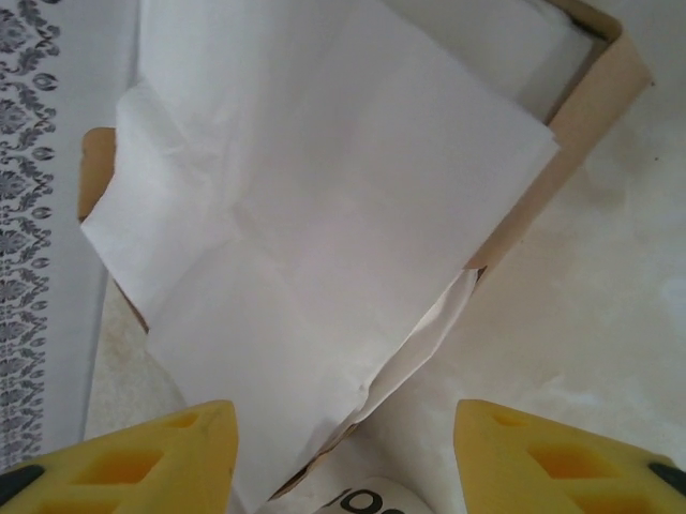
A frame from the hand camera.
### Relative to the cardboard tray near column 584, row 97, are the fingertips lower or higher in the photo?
In the photo, the fingertips appear lower than the cardboard tray near column 584, row 97.

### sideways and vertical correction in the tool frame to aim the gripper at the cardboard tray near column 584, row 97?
It's 4.8 centimeters right and 6.6 centimeters up.

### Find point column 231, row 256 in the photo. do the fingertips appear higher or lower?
In the photo, the fingertips appear lower than point column 231, row 256.

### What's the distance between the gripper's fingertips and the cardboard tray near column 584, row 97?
It measures 8.4 centimeters.

